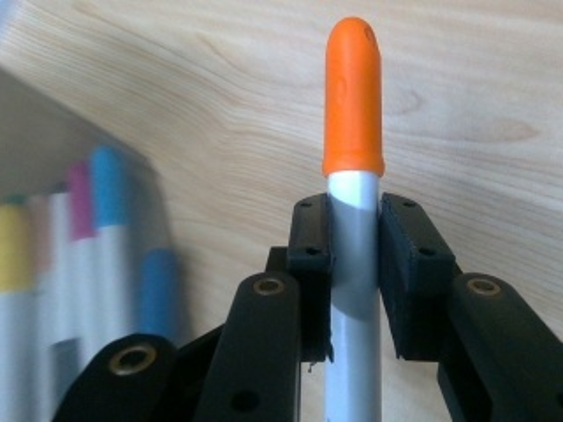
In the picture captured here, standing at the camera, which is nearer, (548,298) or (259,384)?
(259,384)

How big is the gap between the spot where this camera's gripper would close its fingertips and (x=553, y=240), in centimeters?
9.4

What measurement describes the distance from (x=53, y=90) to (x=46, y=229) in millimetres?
111

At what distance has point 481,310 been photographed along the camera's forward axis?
0.063 meters

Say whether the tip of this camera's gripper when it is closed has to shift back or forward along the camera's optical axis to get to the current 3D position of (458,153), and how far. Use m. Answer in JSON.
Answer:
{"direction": "forward", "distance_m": 0.051}

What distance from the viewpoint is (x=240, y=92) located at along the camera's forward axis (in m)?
0.215

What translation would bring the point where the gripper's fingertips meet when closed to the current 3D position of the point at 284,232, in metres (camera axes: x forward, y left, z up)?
(0.077, 0.017, -0.004)

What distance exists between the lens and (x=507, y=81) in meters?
0.160

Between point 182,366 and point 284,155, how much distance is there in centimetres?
14.4

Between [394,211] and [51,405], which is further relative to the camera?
[51,405]

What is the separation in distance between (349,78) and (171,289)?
0.455 feet

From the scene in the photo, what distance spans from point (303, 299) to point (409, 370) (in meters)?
0.100

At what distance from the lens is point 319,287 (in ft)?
0.261

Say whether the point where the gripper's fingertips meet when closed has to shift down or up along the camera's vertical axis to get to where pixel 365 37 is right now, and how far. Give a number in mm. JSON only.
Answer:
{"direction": "up", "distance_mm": 57}

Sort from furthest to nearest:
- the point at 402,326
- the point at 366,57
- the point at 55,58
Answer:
the point at 55,58
the point at 366,57
the point at 402,326

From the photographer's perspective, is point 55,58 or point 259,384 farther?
point 55,58

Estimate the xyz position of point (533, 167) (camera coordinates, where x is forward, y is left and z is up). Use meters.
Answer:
(0.149, -0.105, 0.018)

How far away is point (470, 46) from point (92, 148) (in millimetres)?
212

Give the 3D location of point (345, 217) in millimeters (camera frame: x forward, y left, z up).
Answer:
(99, -17, -2)

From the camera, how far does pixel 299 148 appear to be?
19.3 centimetres

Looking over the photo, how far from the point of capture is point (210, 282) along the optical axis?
199mm

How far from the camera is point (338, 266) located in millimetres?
96

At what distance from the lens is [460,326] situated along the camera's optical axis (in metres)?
0.065

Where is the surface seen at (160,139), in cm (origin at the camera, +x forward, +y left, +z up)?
(23.0, 6.9, 4.2)

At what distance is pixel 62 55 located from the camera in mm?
281

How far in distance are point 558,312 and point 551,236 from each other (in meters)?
0.029

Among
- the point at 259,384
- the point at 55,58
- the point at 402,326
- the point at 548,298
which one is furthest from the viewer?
the point at 55,58
